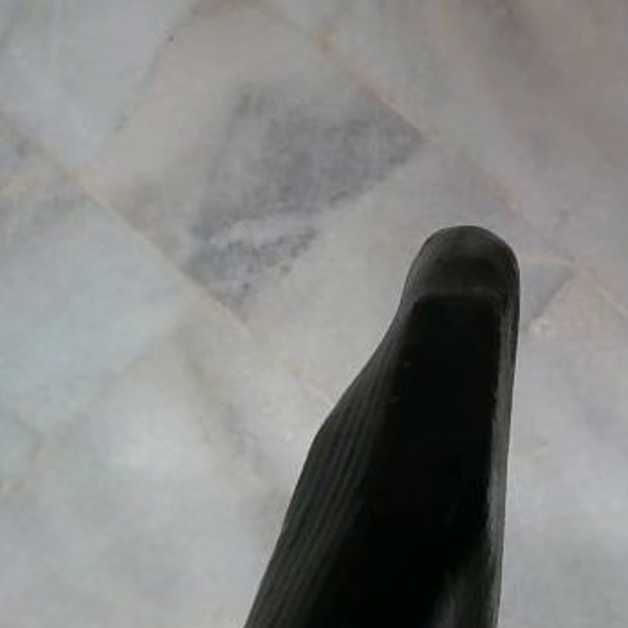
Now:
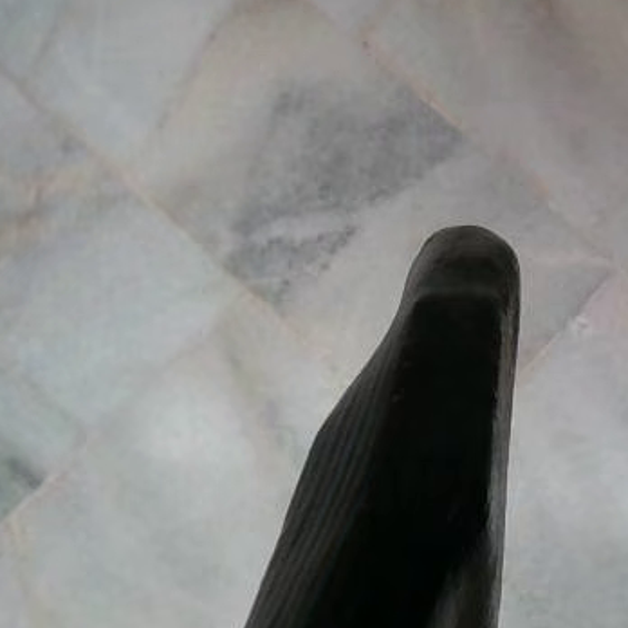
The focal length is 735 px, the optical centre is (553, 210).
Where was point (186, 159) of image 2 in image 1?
[145, 162]
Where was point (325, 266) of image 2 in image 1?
[286, 269]
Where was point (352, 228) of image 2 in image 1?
[313, 230]
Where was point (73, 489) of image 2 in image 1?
[29, 500]
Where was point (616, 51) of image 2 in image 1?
[576, 52]
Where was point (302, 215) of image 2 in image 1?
[262, 218]
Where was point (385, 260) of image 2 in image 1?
[346, 263]
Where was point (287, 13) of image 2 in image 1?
[246, 14]
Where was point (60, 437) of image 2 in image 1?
[16, 446]
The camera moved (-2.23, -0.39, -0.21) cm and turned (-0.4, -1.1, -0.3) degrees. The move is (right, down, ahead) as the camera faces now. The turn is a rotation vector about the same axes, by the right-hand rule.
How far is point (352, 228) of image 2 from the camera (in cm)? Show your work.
Match in image 1: (313, 230)
Lens distortion: small
With the camera's turn undone = (313, 230) rotated by (0.4, 1.1, 0.3) degrees = (328, 224)
Shift in x = 328 - 352 = -24 px
Pixels from centre = 328 - 553 = -225 px
Depth = (focal length · move right - pixels from centre · move ahead) / shift = (735 · (-2.23) - (-225) · (-0.21)) / (-24) = (-1639.05 - 47.25) / (-24) = -1686.3 / (-24) = 70.3 cm
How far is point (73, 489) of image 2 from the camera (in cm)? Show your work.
Match in image 1: (29, 500)
Lens distortion: small
With the camera's turn undone = (29, 500) rotated by (0.4, 1.1, 0.3) degrees = (50, 488)
Shift in x = 50 - 73 = -23 px
Pixels from centre = 50 - 553 = -503 px
Depth = (focal length · move right - pixels from centre · move ahead) / shift = (735 · (-2.23) - (-503) · (-0.21)) / (-23) = (-1639.05 - 105.63) / (-23) = -1744.68 / (-23) = 75.9 cm
